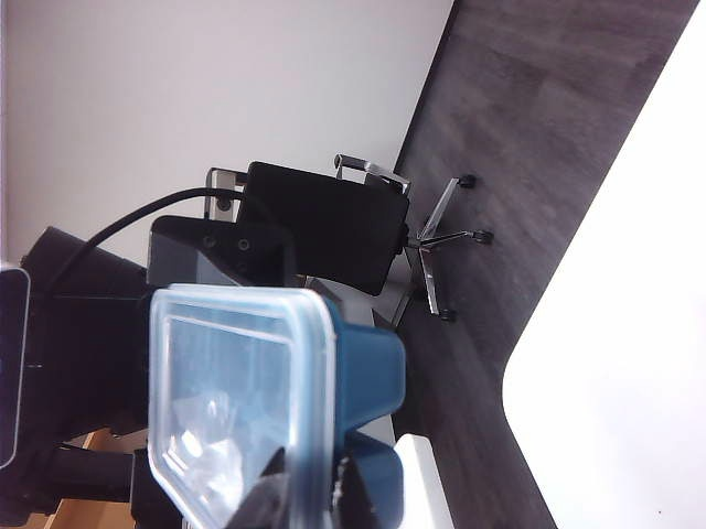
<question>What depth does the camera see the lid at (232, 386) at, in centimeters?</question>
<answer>14.2</answer>
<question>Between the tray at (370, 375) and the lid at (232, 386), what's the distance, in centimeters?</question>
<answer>4.3</answer>
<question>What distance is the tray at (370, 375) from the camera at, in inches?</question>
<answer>4.9</answer>
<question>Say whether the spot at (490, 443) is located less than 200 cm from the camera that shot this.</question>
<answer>Yes</answer>
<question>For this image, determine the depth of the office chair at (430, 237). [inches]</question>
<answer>96.2</answer>
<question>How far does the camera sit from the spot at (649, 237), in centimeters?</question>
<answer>37.8</answer>
